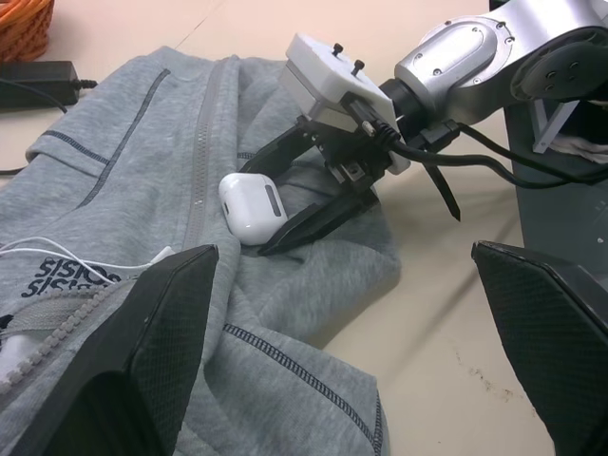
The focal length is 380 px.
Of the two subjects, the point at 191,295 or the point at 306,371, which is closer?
the point at 191,295

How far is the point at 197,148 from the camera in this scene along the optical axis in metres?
0.273

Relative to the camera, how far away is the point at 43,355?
0.143 meters

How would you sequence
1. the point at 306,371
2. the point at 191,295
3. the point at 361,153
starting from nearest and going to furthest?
1. the point at 191,295
2. the point at 306,371
3. the point at 361,153

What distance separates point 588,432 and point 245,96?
29.7 centimetres

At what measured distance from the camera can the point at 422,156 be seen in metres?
0.207

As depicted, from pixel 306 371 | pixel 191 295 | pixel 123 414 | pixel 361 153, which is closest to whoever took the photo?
pixel 123 414

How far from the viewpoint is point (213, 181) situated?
0.859ft

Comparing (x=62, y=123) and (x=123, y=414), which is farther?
(x=62, y=123)

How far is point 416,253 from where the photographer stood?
266 mm

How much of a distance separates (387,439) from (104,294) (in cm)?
15.2

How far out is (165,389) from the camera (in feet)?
0.219

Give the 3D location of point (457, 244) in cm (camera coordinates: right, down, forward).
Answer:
(11.2, 1.1, 27.5)

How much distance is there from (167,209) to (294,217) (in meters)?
0.081

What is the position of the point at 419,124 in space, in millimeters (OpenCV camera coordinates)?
(73, -67, 238)

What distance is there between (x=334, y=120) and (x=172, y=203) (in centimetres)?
11.7

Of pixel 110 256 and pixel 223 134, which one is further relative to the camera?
pixel 223 134

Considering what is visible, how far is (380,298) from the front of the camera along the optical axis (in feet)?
0.794

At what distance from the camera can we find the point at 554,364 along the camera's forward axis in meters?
0.069

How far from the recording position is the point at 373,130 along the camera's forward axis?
187 millimetres

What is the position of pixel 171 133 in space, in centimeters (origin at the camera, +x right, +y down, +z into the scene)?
(-9.9, -7.2, 28.0)

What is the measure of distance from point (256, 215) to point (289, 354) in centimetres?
9.3

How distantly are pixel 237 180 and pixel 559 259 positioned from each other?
20.2 cm
